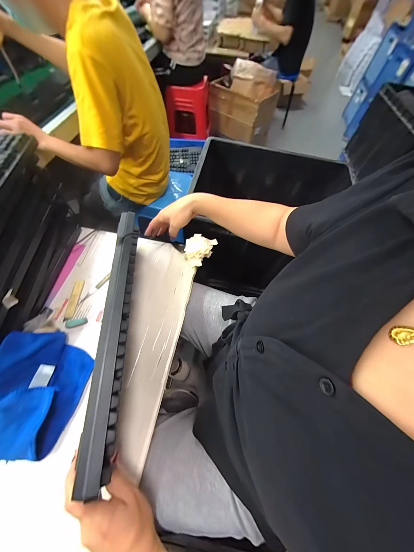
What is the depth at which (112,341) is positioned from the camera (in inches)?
11.37

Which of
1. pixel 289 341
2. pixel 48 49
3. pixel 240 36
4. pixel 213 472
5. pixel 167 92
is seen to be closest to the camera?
pixel 289 341

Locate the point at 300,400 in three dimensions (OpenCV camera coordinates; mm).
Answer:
(79, 105, 163)

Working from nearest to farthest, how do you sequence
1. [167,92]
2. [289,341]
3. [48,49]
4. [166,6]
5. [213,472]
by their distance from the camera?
[289,341] → [213,472] → [48,49] → [166,6] → [167,92]

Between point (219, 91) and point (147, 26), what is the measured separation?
633mm

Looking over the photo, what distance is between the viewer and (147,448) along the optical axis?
337mm

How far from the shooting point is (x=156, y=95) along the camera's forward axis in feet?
2.261

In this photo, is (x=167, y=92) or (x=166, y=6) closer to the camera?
(x=166, y=6)

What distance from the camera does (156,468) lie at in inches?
13.89

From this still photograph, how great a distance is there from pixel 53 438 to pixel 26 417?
59 millimetres

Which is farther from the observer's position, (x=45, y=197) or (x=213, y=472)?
(x=45, y=197)

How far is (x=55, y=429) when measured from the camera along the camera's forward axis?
1.098 ft

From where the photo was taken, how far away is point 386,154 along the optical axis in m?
1.041

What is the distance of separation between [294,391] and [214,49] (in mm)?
2518

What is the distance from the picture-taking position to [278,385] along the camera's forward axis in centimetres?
18.3

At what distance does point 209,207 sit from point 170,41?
1.553 metres

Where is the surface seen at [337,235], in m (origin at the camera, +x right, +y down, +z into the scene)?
(0.137, -0.042, 0.203)

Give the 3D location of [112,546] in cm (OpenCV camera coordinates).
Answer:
(-11.1, 31.6, 22.5)

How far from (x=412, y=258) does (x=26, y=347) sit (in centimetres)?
53.5

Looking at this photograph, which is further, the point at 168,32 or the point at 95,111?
the point at 168,32

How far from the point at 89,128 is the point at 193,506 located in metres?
0.869

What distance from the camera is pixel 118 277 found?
0.344 meters

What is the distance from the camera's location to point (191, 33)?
120.6 cm
